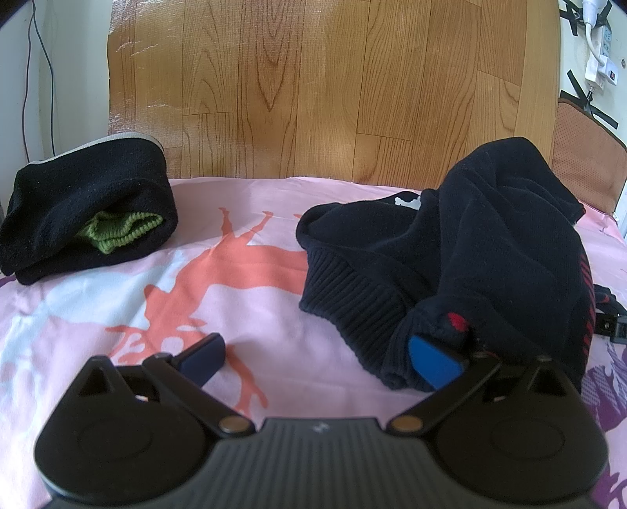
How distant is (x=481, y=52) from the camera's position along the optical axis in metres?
0.31

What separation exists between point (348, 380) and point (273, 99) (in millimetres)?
388

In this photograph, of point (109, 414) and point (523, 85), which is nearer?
point (109, 414)

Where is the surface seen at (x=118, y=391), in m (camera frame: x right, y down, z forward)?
(-0.057, 0.035, 0.061)

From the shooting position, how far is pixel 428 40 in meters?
0.31

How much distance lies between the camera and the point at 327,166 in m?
0.43

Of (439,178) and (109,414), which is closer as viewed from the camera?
(109,414)

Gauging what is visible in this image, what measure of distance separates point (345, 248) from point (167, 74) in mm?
399

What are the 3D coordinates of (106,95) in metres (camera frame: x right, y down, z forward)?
(-0.366, -0.294, 0.323)

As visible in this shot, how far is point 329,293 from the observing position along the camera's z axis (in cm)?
16.3

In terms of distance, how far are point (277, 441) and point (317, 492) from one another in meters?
0.02

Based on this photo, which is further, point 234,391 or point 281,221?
point 281,221

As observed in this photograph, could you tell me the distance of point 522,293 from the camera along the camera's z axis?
126mm

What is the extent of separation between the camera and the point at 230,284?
0.19m

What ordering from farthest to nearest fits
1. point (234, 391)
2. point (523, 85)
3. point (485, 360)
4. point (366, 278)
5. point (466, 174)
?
point (523, 85), point (466, 174), point (366, 278), point (234, 391), point (485, 360)

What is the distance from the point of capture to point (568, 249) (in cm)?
15.2

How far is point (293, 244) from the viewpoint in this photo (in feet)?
0.80

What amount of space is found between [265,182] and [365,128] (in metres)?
0.17

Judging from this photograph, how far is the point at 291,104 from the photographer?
1.224 ft

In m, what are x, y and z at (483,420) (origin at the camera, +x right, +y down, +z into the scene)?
(0.038, 0.036, 0.054)

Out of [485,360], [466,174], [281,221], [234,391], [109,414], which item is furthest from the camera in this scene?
[281,221]

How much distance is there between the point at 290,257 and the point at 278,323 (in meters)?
0.07

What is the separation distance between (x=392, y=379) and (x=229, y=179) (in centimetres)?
35.1
